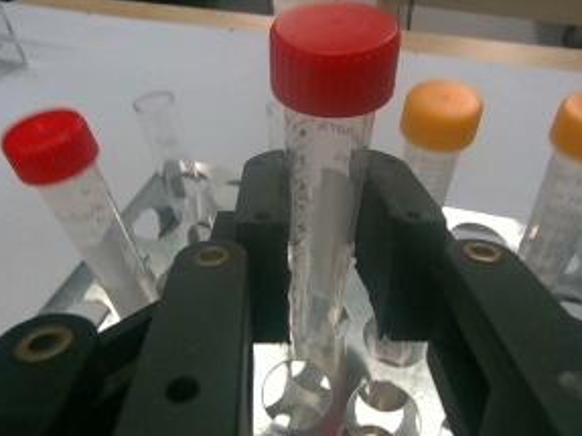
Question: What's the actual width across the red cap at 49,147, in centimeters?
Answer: 2.0 cm

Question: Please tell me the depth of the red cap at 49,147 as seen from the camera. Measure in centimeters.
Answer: 10.6 cm

